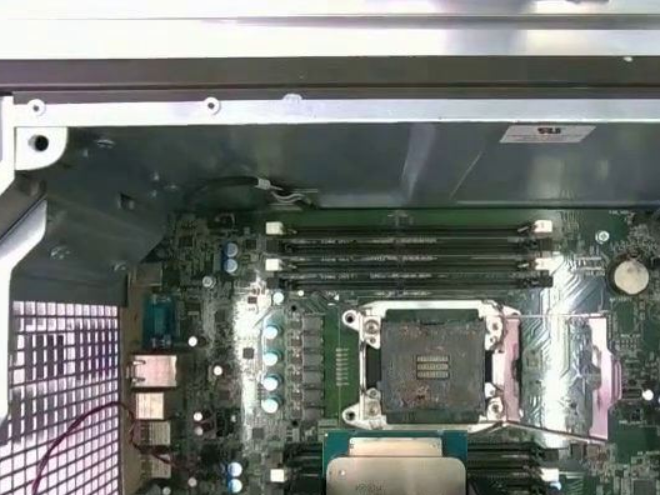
Question: How far is the green board from me, looking through this camera? Use cm. Format: JSON
Answer: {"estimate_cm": 28.7}

Question: Could you tell me the width of the round coin battery? Use cm. Format: JSON
Answer: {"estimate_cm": 2.3}

Question: Say how far the green board near [218, 375] is from the square socket near [430, 368]. Use cm. Format: JSON
Answer: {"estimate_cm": 12.3}

